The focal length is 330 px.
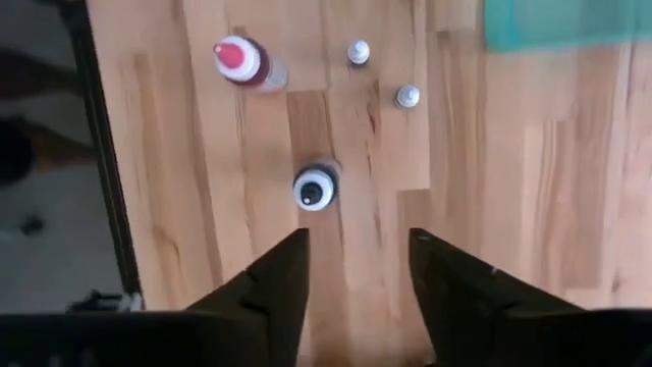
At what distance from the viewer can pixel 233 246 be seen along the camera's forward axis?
1.134 feet

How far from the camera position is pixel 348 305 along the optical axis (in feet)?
1.145

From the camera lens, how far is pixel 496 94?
0.985 feet

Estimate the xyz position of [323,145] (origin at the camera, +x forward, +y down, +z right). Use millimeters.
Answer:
(319, -39, -8)

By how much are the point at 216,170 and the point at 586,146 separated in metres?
0.352

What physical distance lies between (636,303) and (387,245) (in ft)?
0.834

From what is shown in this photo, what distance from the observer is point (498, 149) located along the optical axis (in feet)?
1.013

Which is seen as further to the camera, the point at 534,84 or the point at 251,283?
the point at 534,84

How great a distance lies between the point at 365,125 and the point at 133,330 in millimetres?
292

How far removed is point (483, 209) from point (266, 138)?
22.1cm

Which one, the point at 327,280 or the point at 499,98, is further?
the point at 327,280

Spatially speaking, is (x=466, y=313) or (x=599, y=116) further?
(x=599, y=116)

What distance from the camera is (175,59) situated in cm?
31.3

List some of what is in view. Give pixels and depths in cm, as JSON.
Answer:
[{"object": "dark-topped bottle", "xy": [317, 189], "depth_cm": 23.4}]

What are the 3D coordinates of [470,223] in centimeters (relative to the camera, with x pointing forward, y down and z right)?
(32.4, 3.7, 13.6)

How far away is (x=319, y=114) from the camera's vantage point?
0.314m

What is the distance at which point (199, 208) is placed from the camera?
340 mm

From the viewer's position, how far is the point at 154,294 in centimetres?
36.2
